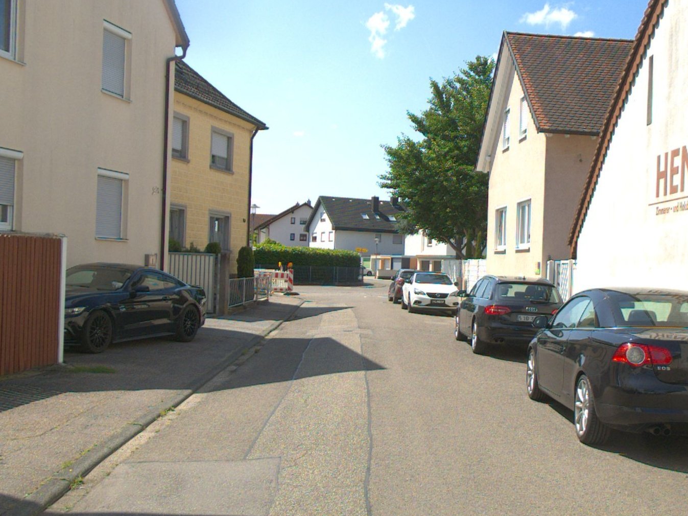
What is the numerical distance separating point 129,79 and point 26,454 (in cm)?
1298

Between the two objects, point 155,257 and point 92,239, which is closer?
point 92,239

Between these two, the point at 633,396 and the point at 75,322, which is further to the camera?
the point at 75,322

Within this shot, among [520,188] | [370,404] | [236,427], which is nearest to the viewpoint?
[236,427]

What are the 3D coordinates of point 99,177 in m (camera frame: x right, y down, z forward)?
(-5.03, -1.59, 17.42)

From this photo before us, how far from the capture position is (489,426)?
804 centimetres

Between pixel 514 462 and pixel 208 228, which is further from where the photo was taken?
pixel 208 228

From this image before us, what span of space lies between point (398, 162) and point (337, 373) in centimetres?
3053

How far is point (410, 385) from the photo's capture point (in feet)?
34.9

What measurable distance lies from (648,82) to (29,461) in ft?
33.0

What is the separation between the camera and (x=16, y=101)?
49.1 ft

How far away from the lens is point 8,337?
1025 cm

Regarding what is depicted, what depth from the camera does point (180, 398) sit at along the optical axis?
32.0 feet

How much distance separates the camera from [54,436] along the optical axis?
7.32m

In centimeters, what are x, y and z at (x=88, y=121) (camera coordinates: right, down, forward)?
(-509, -259, 1687)

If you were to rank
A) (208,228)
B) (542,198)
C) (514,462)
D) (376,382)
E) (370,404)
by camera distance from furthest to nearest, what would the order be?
(208,228) > (542,198) > (376,382) > (370,404) > (514,462)

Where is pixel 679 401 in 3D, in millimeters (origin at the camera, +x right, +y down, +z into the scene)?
(2836, 1159, 6799)

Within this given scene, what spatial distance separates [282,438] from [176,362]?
19.2ft

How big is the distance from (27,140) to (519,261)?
1443cm

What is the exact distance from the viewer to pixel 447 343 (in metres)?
17.0

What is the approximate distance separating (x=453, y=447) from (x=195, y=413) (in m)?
3.09

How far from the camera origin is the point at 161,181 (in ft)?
64.4

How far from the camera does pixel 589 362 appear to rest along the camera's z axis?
6.88 meters
